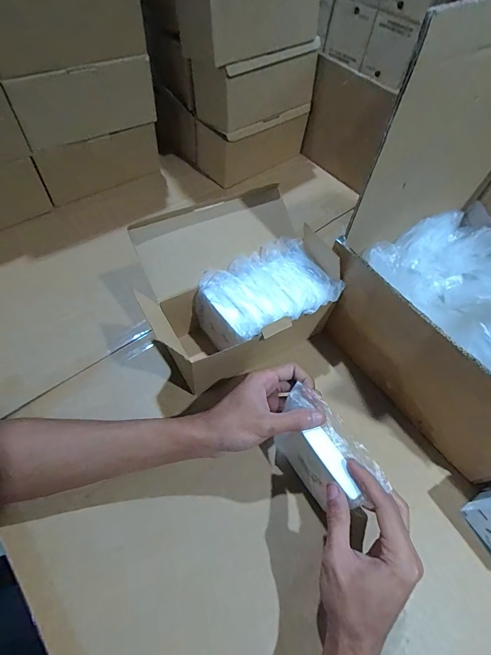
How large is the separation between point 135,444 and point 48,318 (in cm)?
25.9

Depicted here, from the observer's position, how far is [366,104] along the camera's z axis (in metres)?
0.600

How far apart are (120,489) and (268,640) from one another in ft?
0.670

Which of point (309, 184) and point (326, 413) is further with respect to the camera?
point (309, 184)

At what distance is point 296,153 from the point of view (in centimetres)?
73.0

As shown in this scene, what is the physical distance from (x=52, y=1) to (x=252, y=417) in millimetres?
600

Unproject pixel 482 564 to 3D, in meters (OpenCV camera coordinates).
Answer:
(0.256, 0.256, 0.367)

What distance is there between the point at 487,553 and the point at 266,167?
0.705 metres

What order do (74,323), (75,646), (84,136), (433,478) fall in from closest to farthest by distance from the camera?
(75,646) → (433,478) → (74,323) → (84,136)

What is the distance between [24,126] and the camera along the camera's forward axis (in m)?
0.483

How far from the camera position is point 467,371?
337 millimetres

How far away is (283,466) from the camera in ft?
1.320

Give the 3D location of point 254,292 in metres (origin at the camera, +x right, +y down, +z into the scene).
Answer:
(0.011, -0.043, 0.427)

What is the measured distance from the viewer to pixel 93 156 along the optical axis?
1.914 ft

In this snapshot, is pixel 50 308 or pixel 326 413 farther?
pixel 50 308

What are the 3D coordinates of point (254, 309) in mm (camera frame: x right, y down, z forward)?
(11, -21, 410)

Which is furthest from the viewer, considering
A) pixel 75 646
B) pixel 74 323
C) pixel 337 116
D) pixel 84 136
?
pixel 337 116

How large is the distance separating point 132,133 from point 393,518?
67.0 centimetres

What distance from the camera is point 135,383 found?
1.463 feet

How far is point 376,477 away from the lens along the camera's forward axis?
12.39 inches

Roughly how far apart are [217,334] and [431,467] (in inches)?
12.32

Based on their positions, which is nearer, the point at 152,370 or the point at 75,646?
the point at 75,646

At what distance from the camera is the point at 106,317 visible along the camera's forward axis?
500mm
